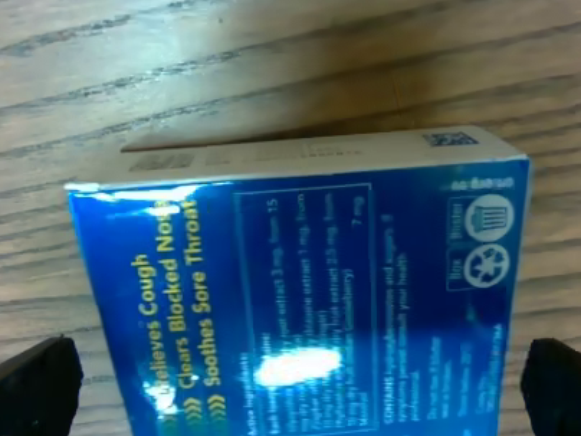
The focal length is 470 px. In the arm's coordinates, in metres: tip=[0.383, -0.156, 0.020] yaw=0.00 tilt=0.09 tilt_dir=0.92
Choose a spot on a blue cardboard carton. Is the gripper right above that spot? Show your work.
Blue cardboard carton: pixel (301, 261)
Spot straight below the gripper: (293, 365)
Gap right in the picture ≈ 0.002 m
Gap up in the picture ≈ 0.024 m
Picture right, in the arm's axes = (cos(yaw), sin(yaw)) = (cos(0.00), sin(0.00)) = (1.000, 0.000)
Picture up, in the arm's axes = (-sin(yaw), cos(yaw)) = (0.000, 1.000)
Move = gap right × picture right + gap up × picture up = 0.002 × (1.000, 0.000) + 0.024 × (0.000, 1.000) = (0.002, 0.024) m
New position = tip + move = (0.383, -0.156) + (0.002, 0.024) = (0.385, -0.132) m
Distance to move = √(0.002² + 0.024²) = 0.024 m
Lined up (within 0.02 m)? 0.024 ≥ 0.02, so no
